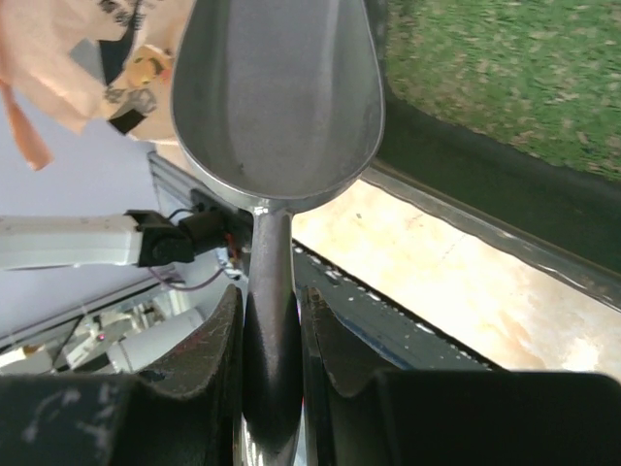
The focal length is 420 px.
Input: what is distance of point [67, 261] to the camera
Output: The depth is 20.0 in.
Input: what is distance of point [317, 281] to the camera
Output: The depth is 20.2 in.
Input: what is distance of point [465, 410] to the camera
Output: The depth is 1.3 in.
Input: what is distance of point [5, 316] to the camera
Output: The depth is 30.8 in.
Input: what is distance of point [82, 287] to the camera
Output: The depth is 34.0 in.
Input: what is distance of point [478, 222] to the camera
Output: The depth is 8.0 in.
